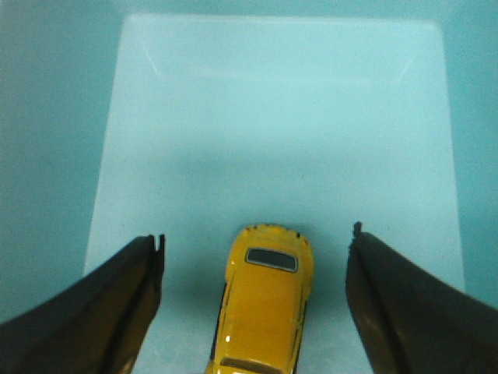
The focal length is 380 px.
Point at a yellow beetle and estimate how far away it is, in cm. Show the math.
Position in the image: (270, 266)
Edge pixels: (224, 296), (304, 311)
Size in pixels = sqrt((304 - 224)^2 + (311 - 296)^2) = 81 px
Actual size: about 3.9 cm
Distance from the camera = focal length * actual size / size in pixels = 380 * 3.9 / 81 = 18.3 cm
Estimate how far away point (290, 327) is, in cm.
17.6
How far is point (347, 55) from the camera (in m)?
0.259
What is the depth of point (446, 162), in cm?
23.7
